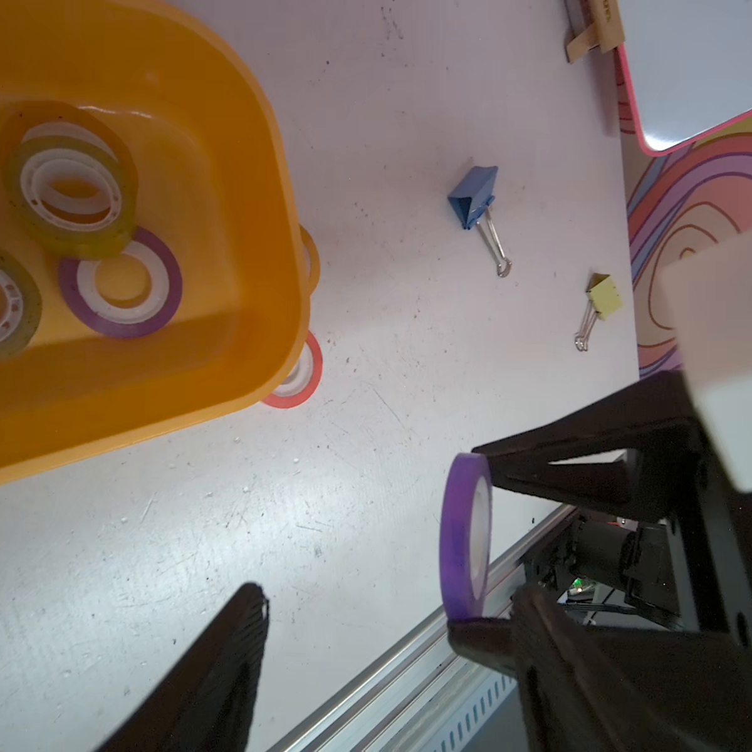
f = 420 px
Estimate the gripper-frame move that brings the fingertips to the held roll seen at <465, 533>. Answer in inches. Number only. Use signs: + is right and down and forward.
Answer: (1.1, 1.0, 1.7)
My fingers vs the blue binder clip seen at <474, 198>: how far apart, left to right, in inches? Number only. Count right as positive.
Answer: 3.0
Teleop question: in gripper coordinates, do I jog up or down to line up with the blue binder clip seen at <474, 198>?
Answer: up
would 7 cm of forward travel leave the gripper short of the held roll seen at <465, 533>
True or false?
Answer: False
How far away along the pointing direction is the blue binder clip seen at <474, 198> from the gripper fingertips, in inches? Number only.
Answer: 13.0
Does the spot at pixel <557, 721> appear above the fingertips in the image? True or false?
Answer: False
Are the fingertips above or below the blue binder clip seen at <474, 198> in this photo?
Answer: Below
